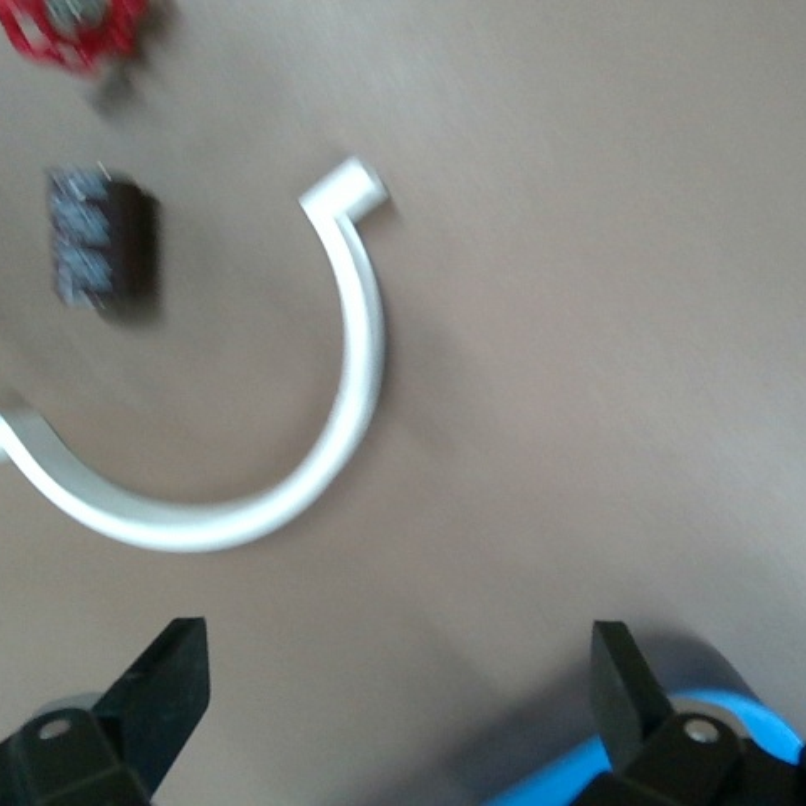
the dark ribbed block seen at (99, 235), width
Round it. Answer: 4 cm
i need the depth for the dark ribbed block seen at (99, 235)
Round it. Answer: 23 cm
